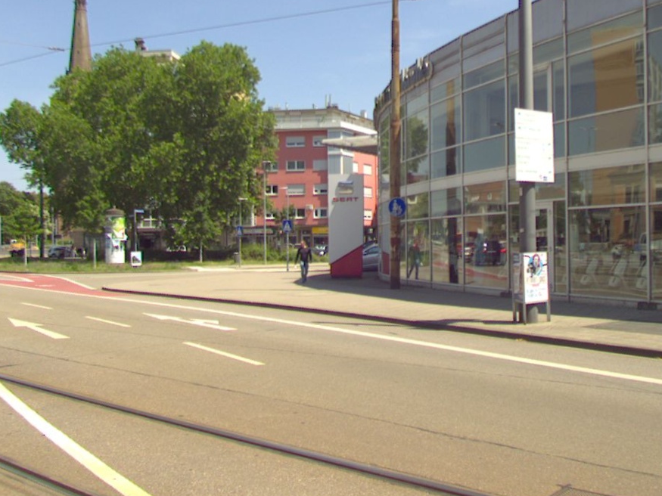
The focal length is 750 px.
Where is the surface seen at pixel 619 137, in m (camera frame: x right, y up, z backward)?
(6.08, 2.27, -15.73)

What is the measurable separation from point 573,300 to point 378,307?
4.43 meters

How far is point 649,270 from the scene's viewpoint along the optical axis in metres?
16.2

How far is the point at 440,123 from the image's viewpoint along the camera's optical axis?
2807 cm

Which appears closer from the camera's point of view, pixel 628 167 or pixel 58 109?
pixel 628 167

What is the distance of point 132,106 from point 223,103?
7.55 meters

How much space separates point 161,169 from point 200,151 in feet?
20.0

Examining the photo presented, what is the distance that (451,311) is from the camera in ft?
51.5

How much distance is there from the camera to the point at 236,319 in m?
16.1

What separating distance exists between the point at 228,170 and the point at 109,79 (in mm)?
14764

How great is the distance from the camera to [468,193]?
22.1 m

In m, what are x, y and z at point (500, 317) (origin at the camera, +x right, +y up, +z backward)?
(3.19, -1.28, -14.15)

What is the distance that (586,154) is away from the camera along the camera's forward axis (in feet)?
54.5

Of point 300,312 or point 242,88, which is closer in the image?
point 300,312

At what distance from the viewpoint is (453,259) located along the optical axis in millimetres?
23792

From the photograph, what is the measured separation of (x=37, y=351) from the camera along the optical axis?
34.8 feet

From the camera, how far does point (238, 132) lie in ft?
227

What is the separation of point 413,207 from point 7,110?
196ft

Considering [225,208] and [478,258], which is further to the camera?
[225,208]

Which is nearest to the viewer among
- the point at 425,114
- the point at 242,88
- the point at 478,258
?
the point at 478,258

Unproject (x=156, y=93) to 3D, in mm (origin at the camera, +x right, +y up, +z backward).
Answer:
(-14193, 12255, -61379)

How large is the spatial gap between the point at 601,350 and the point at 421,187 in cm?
1387

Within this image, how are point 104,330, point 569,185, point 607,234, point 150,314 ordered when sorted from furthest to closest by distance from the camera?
point 607,234 → point 569,185 → point 150,314 → point 104,330
